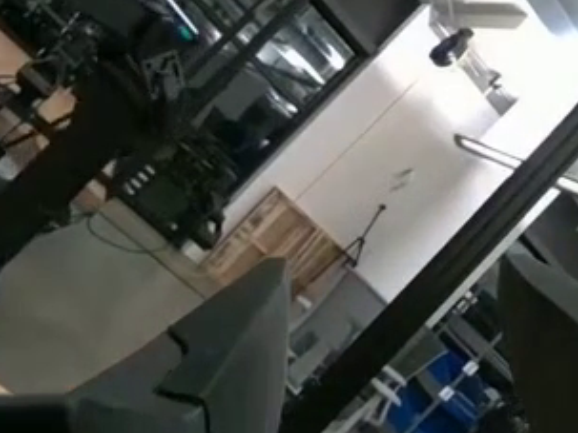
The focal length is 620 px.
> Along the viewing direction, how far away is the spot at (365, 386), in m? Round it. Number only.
0.70
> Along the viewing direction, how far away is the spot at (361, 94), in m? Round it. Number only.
5.09
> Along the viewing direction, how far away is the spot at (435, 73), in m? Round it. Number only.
5.11
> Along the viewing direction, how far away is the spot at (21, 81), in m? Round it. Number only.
1.77
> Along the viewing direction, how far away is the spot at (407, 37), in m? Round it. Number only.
5.08
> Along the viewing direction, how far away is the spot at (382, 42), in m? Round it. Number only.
5.04
